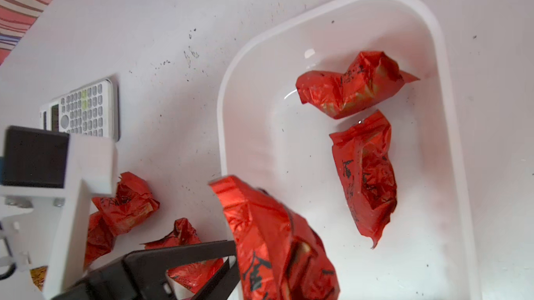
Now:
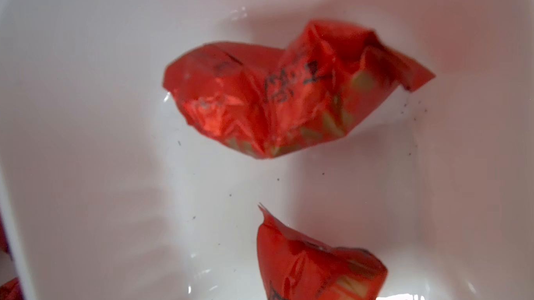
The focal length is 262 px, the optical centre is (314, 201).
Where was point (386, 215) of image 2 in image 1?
[399, 157]
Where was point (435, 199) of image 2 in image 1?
[426, 144]
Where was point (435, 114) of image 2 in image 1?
[422, 100]
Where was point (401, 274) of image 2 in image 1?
[410, 191]
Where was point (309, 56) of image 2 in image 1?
[359, 63]
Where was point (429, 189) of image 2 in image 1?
[422, 139]
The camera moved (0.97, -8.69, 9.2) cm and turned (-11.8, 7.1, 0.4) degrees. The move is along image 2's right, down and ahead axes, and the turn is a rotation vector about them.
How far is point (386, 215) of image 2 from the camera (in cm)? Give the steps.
Same point in image 1: (399, 157)
Lens distortion: small
Corrected for the turn = (399, 157) rotated by (11.8, -7.1, -0.4) degrees = (368, 101)
Disparity in y = 101 - 215 = -114 px
Pixels from centre = 101 - 201 = -100 px
Depth = (focal length · move down - pixels from centre · move ahead) / disparity = (262 · (-8.69) - (-100) · 9.2) / (-114) = (-2276.78 - (-920)) / (-114) = -1356.78 / (-114) = 11.9 cm
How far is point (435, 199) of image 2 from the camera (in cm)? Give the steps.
Same point in image 1: (426, 144)
Lens distortion: small
Corrected for the turn = (426, 144) rotated by (11.8, -7.1, -0.4) degrees = (395, 87)
Disparity in y = 87 - 199 = -112 px
Pixels from centre = 87 - 201 = -114 px
Depth = (focal length · move down - pixels from centre · move ahead) / disparity = (262 · (-8.69) - (-114) · 9.2) / (-112) = (-2276.78 - (-1048.8)) / (-112) = -1227.98 / (-112) = 11.0 cm
